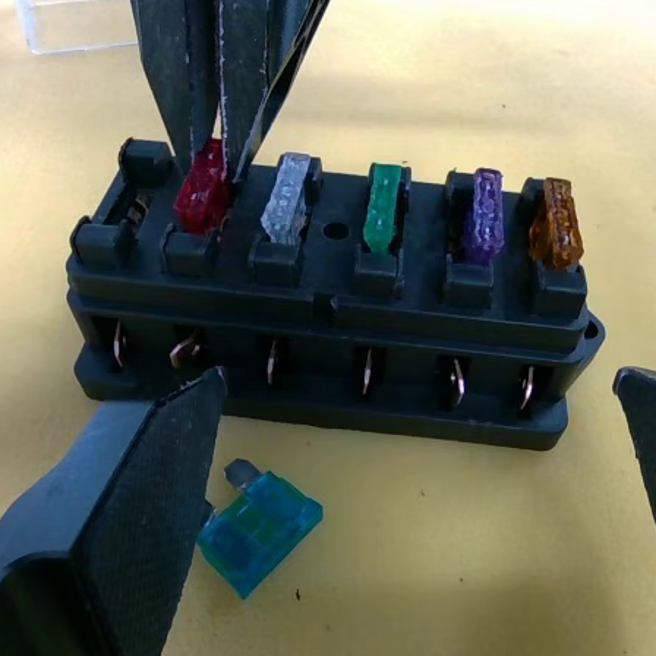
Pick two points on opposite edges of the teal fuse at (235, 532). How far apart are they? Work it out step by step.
Real size: about 1.9 cm
Edges: (208, 561), (286, 481)
Size in the image = sqrt((286 - 208)^2 + (561 - 481)^2) = 112 px
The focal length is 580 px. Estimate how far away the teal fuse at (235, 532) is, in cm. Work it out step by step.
Depth = focal length * real size / size in the image = 580 * 1.9 / 112 = 9.8 cm
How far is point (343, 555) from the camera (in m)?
0.10
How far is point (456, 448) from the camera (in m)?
0.12
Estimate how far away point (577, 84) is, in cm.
20.6
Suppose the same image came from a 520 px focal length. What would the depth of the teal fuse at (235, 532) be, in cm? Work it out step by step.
Depth = focal length * real size / size in the image = 520 * 1.9 / 112 = 8.8 cm
